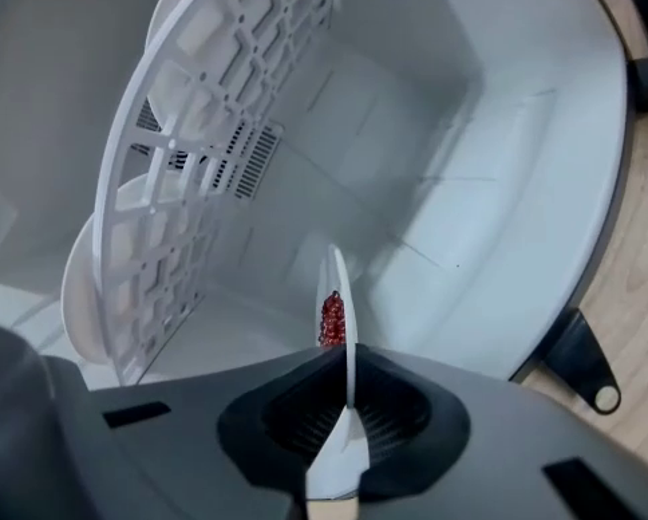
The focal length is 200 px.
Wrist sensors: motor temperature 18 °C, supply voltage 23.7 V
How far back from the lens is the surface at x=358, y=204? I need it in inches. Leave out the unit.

9.0

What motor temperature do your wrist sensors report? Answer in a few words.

18 °C

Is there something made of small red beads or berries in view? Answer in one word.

Yes

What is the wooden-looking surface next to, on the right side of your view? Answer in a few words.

The large white container

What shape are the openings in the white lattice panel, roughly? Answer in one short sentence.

Many of the openings are roughly rectangular.

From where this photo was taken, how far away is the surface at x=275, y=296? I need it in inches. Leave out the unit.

10.7

